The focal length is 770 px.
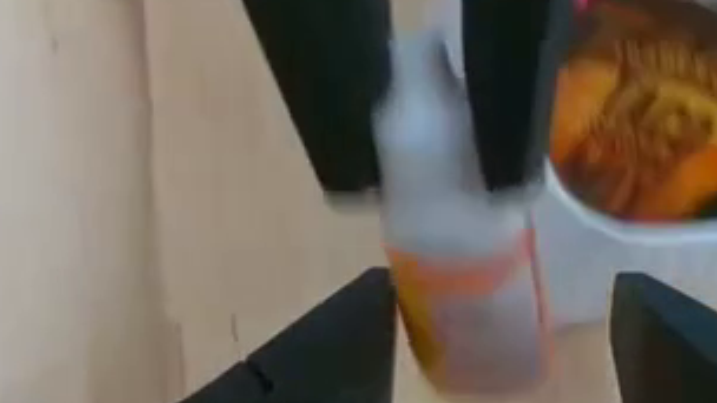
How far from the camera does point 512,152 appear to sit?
8.0 centimetres

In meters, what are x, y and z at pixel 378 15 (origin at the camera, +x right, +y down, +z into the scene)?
(0.002, -0.020, 0.082)

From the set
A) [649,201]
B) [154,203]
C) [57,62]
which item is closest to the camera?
[649,201]

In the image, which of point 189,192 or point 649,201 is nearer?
point 649,201

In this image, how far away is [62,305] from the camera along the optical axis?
0.243m

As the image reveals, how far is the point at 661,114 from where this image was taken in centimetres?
22.3

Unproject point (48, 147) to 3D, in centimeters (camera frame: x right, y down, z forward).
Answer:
(-10.2, -1.9, 26.9)

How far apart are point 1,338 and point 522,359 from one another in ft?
0.595

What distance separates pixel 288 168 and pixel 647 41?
13.6cm

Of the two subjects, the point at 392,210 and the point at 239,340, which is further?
the point at 239,340

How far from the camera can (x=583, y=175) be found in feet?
0.805

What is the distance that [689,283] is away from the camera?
244mm

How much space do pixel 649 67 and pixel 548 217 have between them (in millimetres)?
56

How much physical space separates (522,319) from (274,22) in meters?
0.048

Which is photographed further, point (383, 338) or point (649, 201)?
point (649, 201)

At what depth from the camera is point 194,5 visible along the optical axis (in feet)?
1.036

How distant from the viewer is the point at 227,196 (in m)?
0.274

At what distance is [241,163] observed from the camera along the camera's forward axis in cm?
28.2

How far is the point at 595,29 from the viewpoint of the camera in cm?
20.7

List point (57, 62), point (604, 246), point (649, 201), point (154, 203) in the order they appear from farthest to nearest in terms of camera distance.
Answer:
point (57, 62) → point (154, 203) → point (649, 201) → point (604, 246)

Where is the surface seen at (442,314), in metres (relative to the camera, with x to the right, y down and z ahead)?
(0.011, 0.014, 0.097)

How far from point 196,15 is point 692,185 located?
0.200 metres

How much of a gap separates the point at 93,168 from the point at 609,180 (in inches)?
6.78
